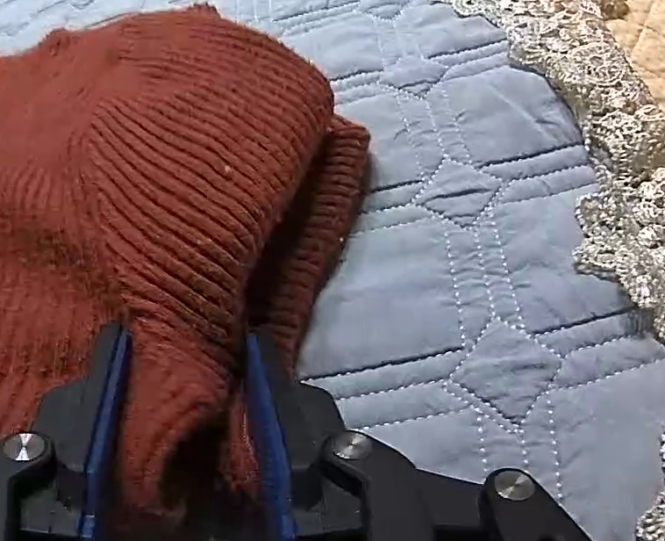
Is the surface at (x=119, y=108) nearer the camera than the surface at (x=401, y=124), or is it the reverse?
The surface at (x=119, y=108), I think.
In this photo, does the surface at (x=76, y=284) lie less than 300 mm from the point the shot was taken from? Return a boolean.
True
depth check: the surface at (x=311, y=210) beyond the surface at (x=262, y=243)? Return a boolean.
True
